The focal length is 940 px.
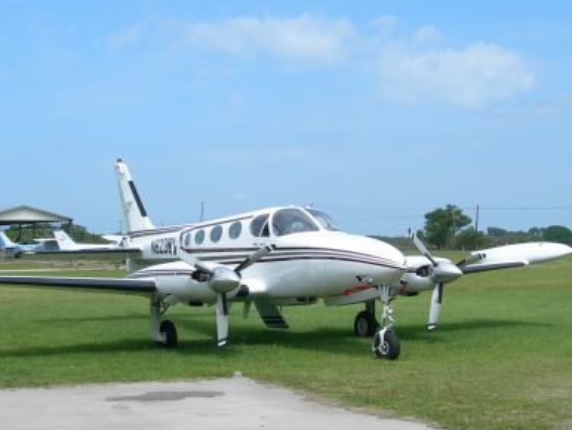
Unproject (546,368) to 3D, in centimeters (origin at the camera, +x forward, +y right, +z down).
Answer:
(1430, 397, 235)

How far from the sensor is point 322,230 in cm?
1826

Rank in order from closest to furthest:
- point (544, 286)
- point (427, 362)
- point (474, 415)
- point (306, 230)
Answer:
point (474, 415) → point (427, 362) → point (306, 230) → point (544, 286)

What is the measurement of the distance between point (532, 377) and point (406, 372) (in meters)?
1.87

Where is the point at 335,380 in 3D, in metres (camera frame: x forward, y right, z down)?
(13.49, 0.72, 2.39)

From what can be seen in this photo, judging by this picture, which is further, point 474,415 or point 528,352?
point 528,352

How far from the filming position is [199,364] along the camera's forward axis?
15567mm

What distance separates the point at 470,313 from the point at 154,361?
38.1 ft

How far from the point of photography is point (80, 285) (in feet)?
56.6

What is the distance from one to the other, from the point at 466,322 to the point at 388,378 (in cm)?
941

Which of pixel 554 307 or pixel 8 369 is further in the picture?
pixel 554 307

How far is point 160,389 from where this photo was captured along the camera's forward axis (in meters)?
12.9

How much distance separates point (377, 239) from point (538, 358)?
4023 millimetres

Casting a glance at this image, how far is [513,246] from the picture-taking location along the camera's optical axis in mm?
22506

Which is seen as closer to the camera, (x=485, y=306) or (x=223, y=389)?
(x=223, y=389)

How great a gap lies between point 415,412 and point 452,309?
1633cm

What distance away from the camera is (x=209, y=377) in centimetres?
1405

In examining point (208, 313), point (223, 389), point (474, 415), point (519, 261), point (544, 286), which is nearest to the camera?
point (474, 415)

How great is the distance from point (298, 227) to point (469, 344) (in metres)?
3.98

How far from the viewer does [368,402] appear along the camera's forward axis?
1155cm

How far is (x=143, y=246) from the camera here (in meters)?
24.2

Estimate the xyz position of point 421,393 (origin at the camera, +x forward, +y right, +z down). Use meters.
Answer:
(12.06, 1.75, 2.31)

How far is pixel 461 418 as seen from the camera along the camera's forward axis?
1028 cm
